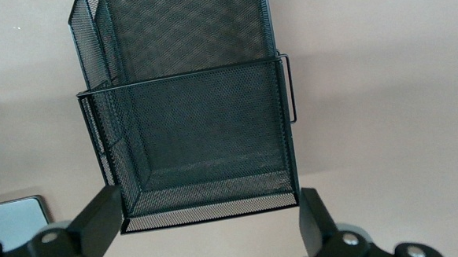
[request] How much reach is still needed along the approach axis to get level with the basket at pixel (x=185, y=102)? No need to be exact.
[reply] Around 36 cm to go.
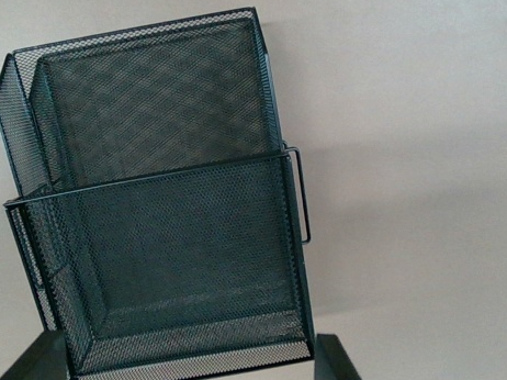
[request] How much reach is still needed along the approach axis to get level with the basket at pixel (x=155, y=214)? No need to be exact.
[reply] Around 36 cm to go.
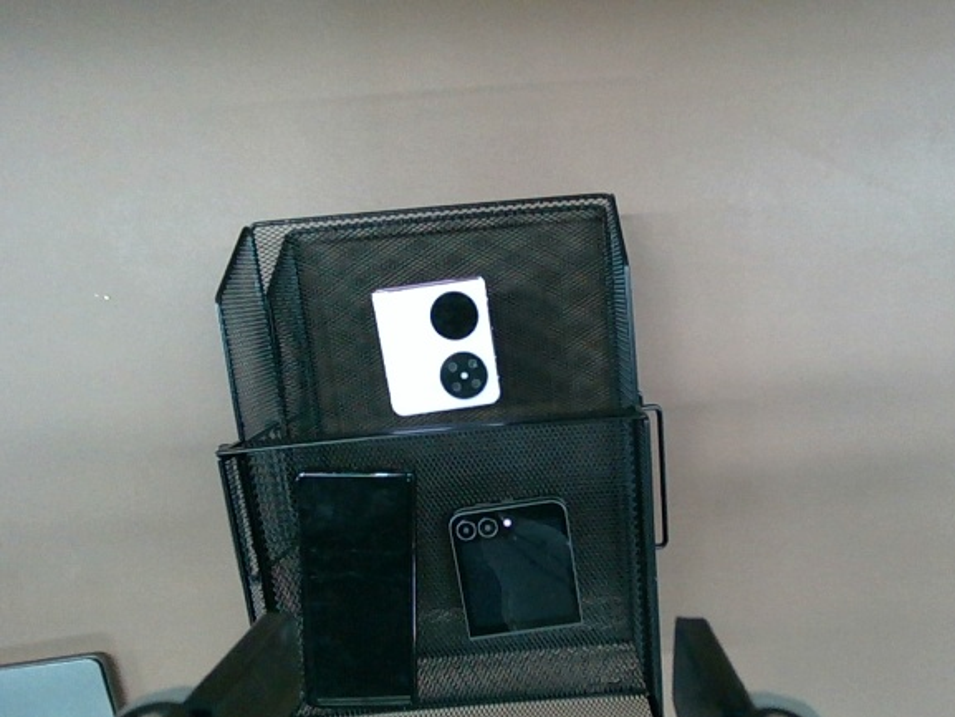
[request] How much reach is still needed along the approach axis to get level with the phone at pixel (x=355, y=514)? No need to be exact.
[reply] Around 22 cm to go.
